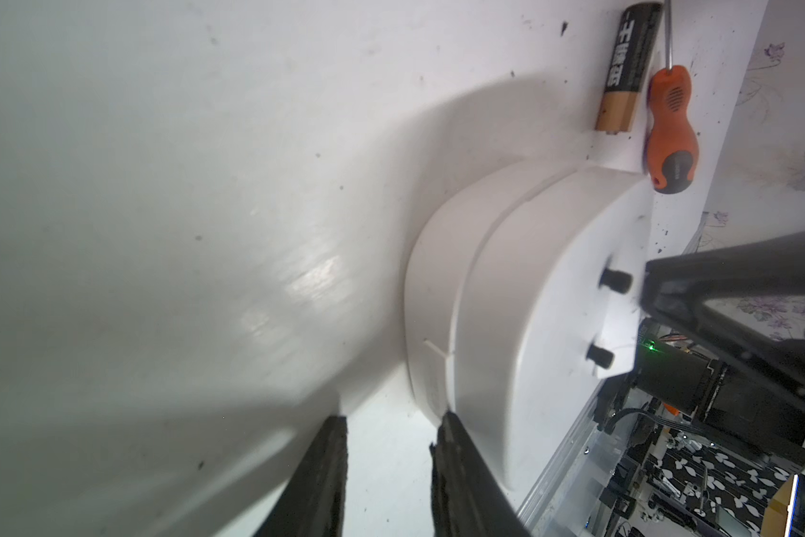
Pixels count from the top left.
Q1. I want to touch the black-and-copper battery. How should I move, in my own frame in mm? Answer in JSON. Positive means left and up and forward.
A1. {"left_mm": -103, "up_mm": 99, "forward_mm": 97}

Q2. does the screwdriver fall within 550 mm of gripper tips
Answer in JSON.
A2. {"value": true}

